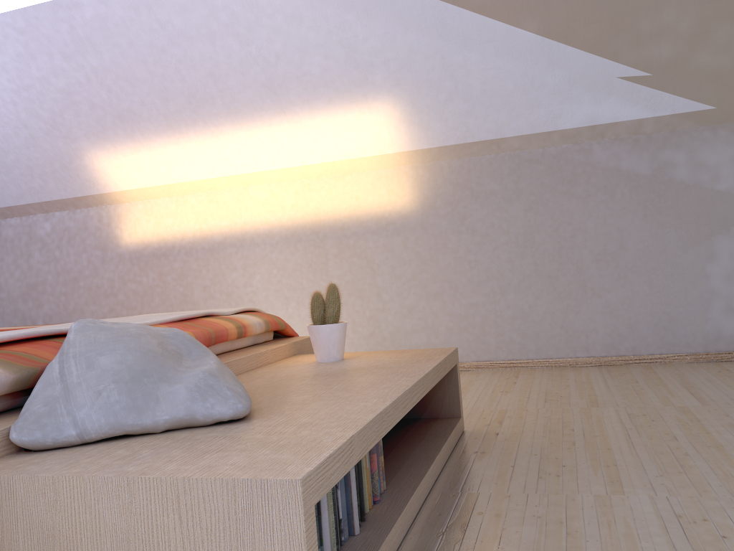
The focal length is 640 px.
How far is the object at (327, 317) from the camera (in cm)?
225.5
